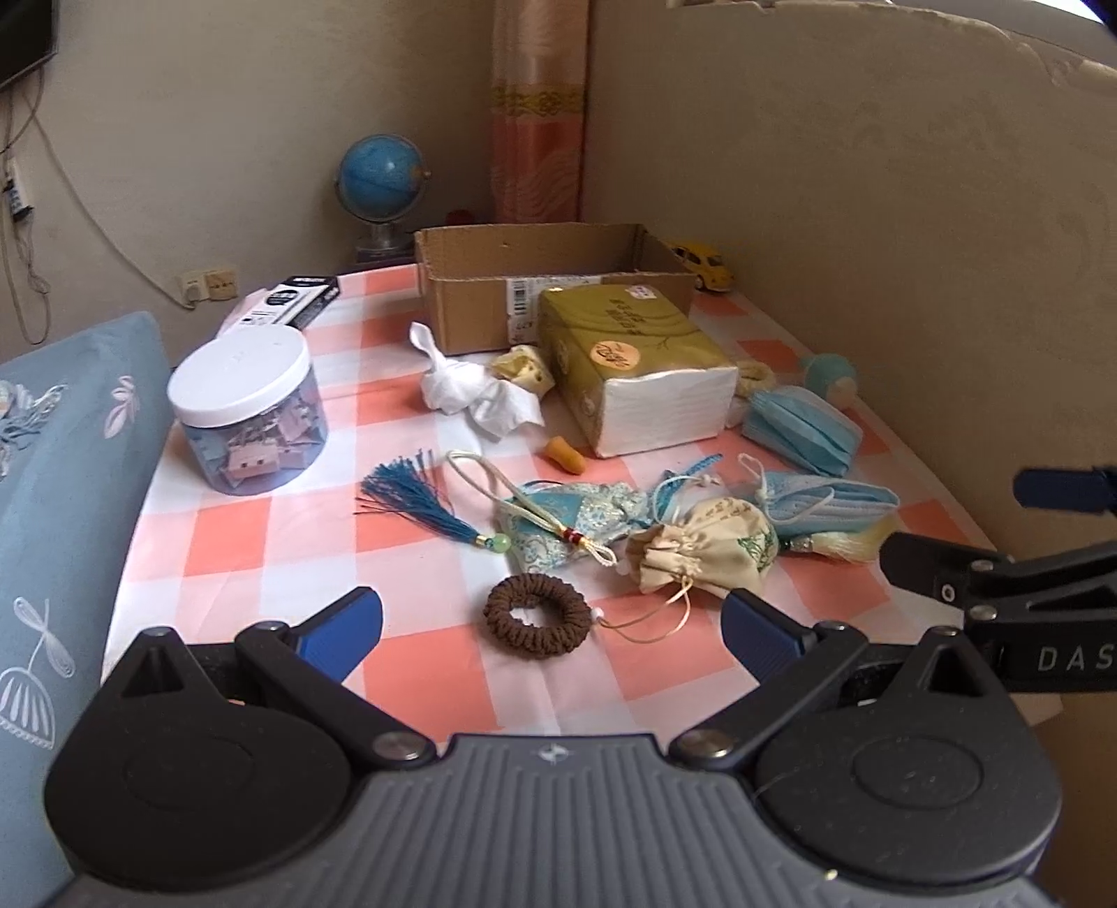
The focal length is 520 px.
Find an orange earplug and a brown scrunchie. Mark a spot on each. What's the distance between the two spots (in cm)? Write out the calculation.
Orange earplug: at (560, 452), depth: about 31.6 cm
Brown scrunchie: at (525, 591), depth: about 23.9 cm
Gap in the image plane: about 7.0 cm
Depth gap = 31.6 - 23.9 = 7.7 cm
Straight-line distance = sqrt(gap in the image plane^2 + depth gap^2) = sqrt(7.0^2 + 7.7^2) = 10.4 cm
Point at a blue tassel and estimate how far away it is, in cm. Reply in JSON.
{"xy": [401, 487], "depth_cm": 30.1}
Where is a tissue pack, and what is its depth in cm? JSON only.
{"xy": [641, 379], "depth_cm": 29.5}
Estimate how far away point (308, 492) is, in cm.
29.8
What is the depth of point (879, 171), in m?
0.33
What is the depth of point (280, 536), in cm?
27.0
